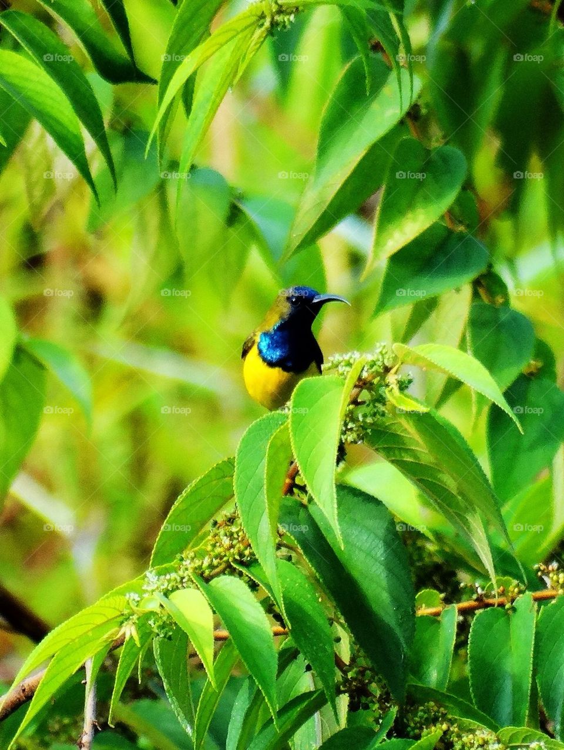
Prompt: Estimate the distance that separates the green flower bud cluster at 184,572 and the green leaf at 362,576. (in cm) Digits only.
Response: 8.8

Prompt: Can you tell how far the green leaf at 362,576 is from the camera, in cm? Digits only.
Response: 73.8

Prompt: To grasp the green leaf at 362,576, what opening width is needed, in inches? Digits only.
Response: 1.6

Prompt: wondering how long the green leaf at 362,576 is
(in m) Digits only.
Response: 0.104

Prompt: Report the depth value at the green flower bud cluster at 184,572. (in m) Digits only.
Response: 0.714

